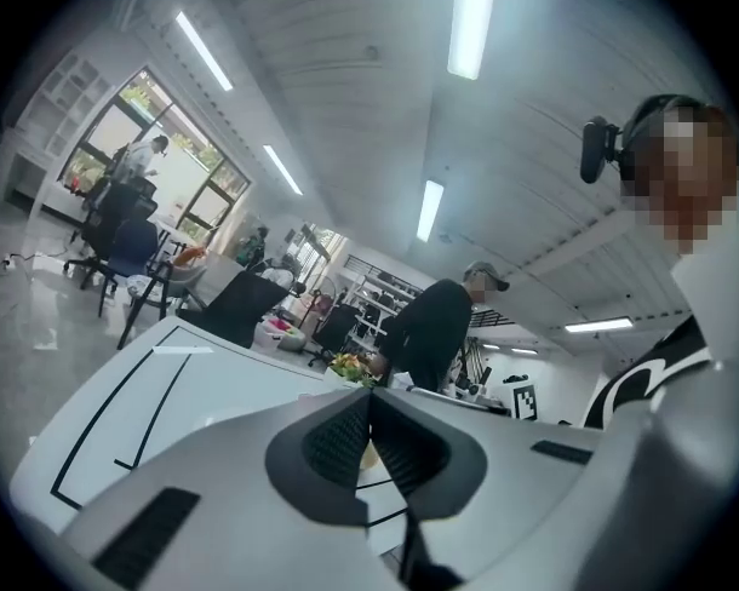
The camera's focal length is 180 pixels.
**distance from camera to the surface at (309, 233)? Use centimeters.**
437.8 cm.

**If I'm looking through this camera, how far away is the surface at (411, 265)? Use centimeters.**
436.2 cm.

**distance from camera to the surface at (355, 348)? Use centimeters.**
324.6 cm.

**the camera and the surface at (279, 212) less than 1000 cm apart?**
Yes.

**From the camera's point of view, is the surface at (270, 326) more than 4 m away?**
No.

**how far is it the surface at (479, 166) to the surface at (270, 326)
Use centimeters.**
318.8 cm.

